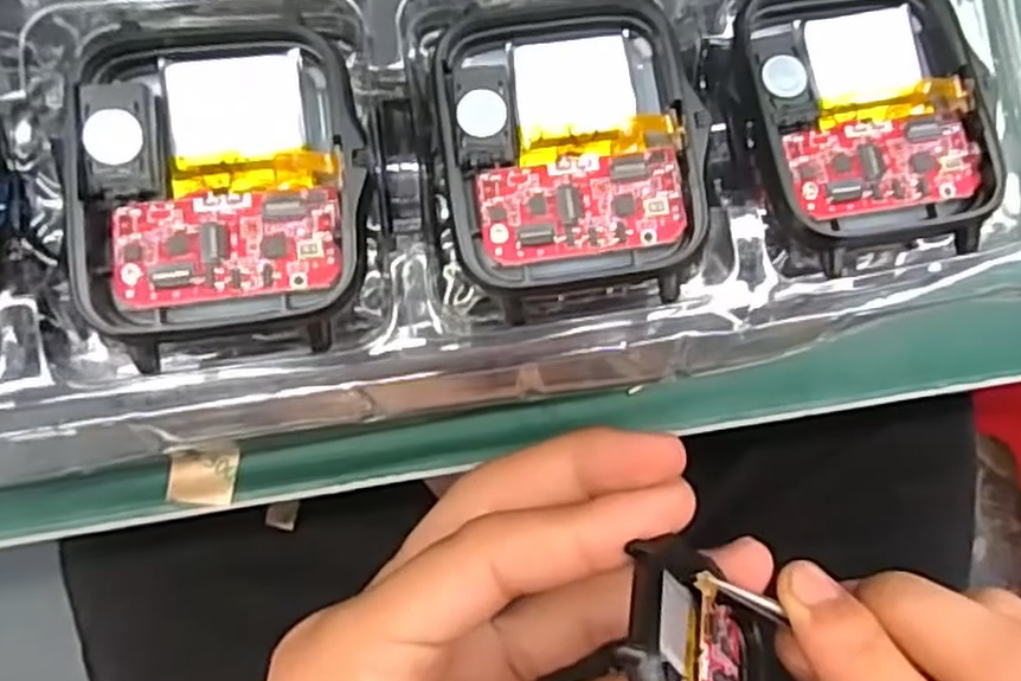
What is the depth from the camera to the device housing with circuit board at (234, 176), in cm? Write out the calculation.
Opposite edges: (155, 30), (155, 373)
Physical size across the view ~ 4.7 cm
Size in the image = 373 - 30 = 343 px
Focal length ~ 850 px
Distance from the camera = focal length * physical size / size in the image = 850 * 4.7 / 343 = 11.6 cm
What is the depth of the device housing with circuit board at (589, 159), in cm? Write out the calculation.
Opposite edges: (521, 7), (519, 322)
Physical size across the view ~ 4.7 cm
Size in the image = sqrt((521 - 519)**2 + (322 - 7)**2) = 315 px
Distance from the camera = focal length * physical size / size in the image = 850 * 4.7 / 315 = 12.7 cm
